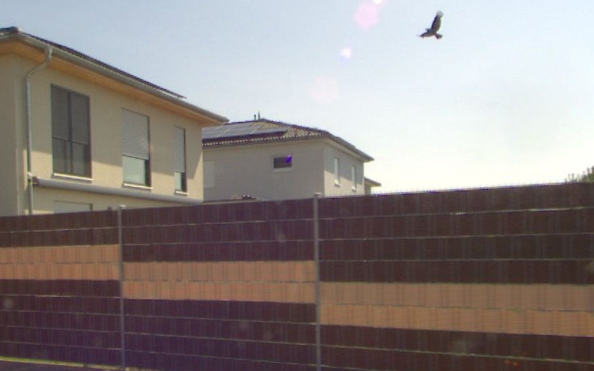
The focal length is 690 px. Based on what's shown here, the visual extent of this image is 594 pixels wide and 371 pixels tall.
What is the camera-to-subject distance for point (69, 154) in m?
17.0

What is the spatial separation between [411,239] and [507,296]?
0.93m

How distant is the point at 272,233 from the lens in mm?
7055

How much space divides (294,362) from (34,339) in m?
3.67

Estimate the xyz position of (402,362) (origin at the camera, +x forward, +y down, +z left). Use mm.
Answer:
(6352, 1562, -963)

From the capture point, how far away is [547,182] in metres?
5.94

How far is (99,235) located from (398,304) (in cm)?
370

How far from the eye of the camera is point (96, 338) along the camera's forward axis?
26.3 feet

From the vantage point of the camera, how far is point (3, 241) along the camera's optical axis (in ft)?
28.7

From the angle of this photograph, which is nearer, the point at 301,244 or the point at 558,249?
the point at 558,249

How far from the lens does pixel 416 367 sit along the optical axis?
631 centimetres

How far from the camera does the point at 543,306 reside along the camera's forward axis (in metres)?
5.91

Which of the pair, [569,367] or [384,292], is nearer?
[569,367]

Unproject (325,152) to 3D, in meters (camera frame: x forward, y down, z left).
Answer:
(31.71, -1.38, -1.22)

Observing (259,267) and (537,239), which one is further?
(259,267)

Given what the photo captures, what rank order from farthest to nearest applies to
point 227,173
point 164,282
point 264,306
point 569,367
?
1. point 227,173
2. point 164,282
3. point 264,306
4. point 569,367

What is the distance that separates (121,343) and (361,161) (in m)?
31.9

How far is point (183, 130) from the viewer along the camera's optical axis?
23478 millimetres

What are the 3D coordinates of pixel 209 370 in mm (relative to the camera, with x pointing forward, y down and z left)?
(7289, 1924, 941)

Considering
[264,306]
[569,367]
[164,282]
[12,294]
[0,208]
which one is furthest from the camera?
[0,208]

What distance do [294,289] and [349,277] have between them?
611 mm

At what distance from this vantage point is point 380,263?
257 inches

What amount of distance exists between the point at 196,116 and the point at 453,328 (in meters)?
18.2
